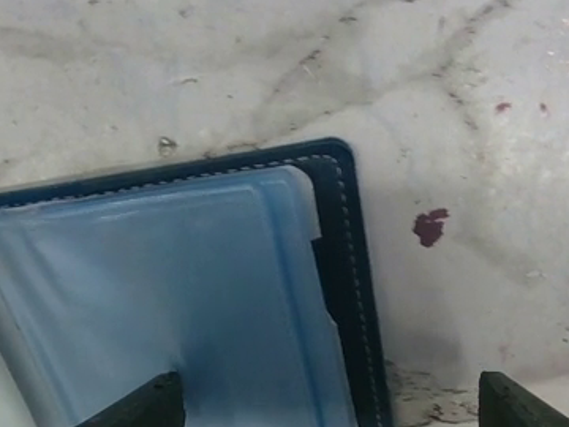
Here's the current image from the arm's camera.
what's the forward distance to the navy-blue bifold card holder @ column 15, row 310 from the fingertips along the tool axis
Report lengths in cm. 1.3
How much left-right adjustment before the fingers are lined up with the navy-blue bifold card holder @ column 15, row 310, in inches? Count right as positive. -3.0
